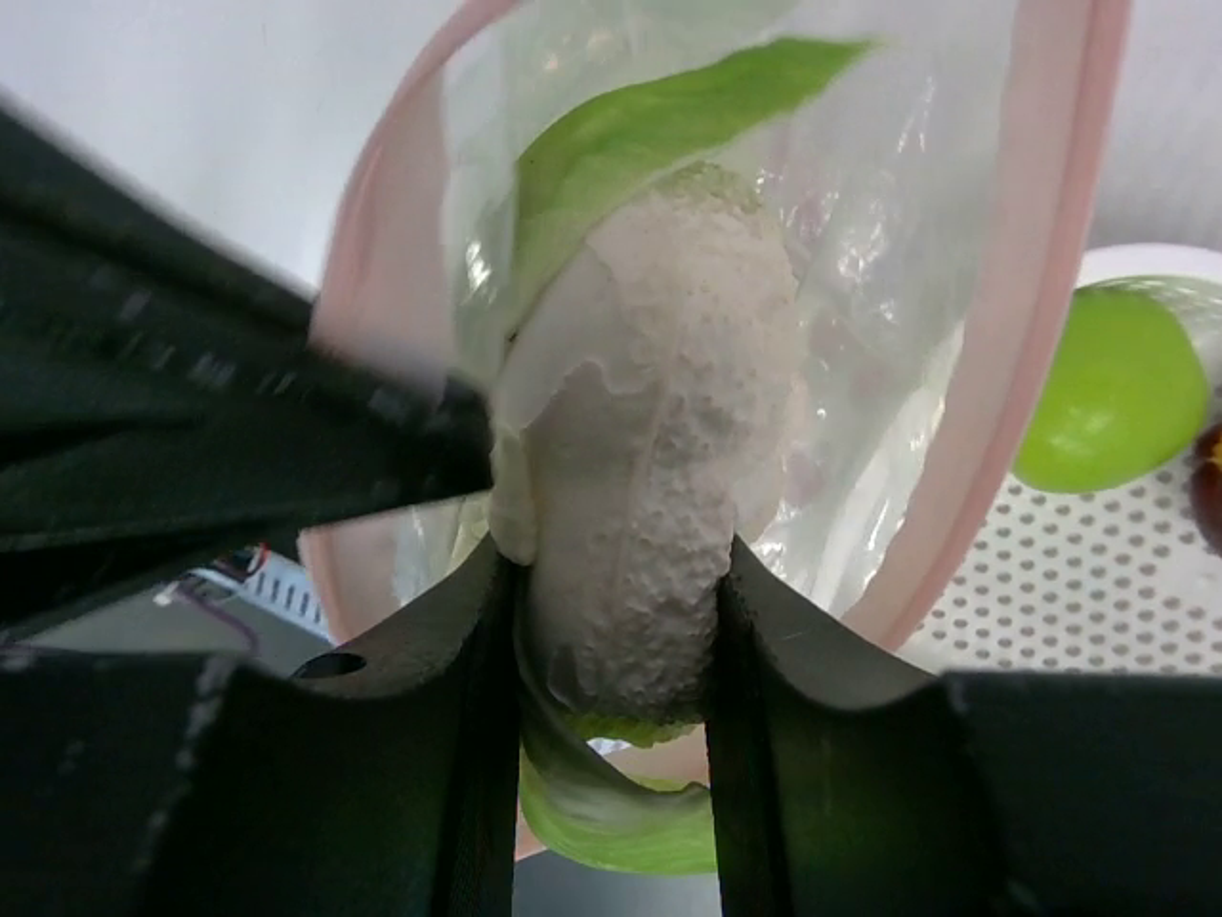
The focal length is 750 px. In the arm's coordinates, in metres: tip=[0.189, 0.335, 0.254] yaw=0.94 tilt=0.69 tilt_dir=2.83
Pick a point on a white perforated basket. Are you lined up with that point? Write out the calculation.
White perforated basket: at (1100, 581)
Where the gripper would land if lowered straight down: (613, 548)
Gap right in the image ≈ 0.173 m
Gap up in the image ≈ -0.090 m
Image right, in the arm's axes = (cos(yaw), sin(yaw)) = (cos(0.94), sin(0.94)) = (0.590, 0.808)
Image up, in the arm's axes = (-sin(yaw), cos(yaw)) = (-0.808, 0.590)
Move = gap right * image right + gap up * image up = 0.173 * (0.590, 0.808) + (-0.090) * (-0.808, 0.590) = (0.175, 0.087) m
Goal = tip + move = (0.189, 0.335) + (0.175, 0.087) = (0.364, 0.422) m
Length of the move = sqrt(0.175^2 + 0.087^2) = 0.195 m
Lined up (within 0.02 m)? 0.195 >= 0.02, so no
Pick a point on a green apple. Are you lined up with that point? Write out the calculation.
Green apple: at (1127, 390)
Where the gripper would land if lowered straight down: (613, 548)
Gap right in the image ≈ 0.144 m
Gap up in the image ≈ 0.013 m
Image right, in the arm's axes = (cos(yaw), sin(yaw)) = (cos(0.94), sin(0.94)) = (0.590, 0.808)
Image up, in the arm's axes = (-sin(yaw), cos(yaw)) = (-0.808, 0.590)
Move = gap right * image right + gap up * image up = 0.144 * (0.590, 0.808) + 0.013 * (-0.808, 0.590) = (0.074, 0.124) m
Goal = tip + move = (0.189, 0.335) + (0.074, 0.124) = (0.263, 0.459) m
Length of the move = sqrt(0.074^2 + 0.124^2) = 0.144 m
Lined up (within 0.02 m)? 0.144 >= 0.02, so no
